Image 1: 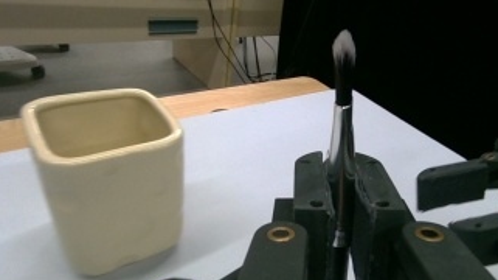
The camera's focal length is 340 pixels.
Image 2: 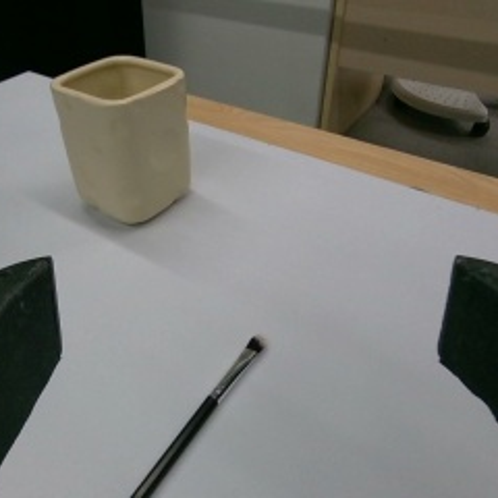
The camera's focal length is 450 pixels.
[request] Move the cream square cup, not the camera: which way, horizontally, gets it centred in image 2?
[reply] right
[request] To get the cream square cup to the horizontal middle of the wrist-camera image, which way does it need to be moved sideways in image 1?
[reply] right
